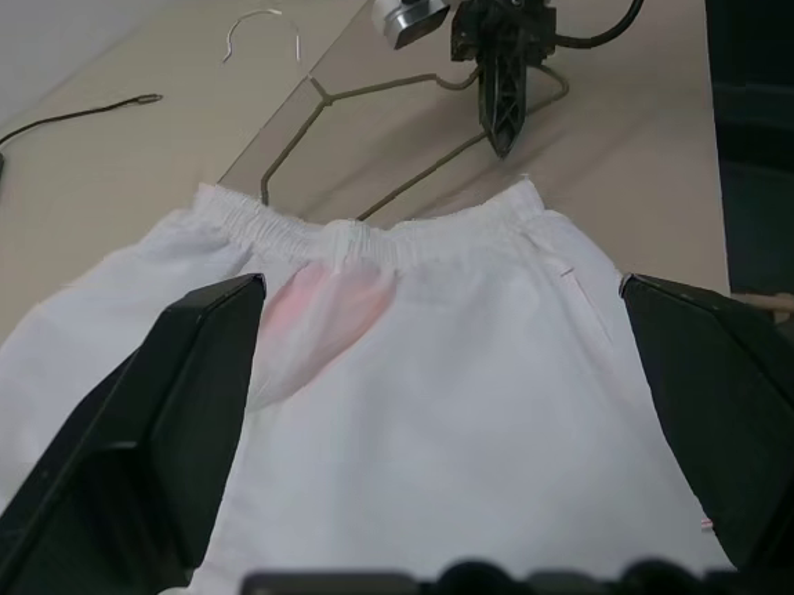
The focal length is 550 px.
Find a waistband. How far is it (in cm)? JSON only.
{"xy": [414, 242], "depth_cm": 35.4}
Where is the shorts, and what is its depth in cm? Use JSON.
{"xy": [449, 409], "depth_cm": 26.8}
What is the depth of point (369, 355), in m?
0.299
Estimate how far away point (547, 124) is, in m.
0.426
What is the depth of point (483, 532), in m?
0.228
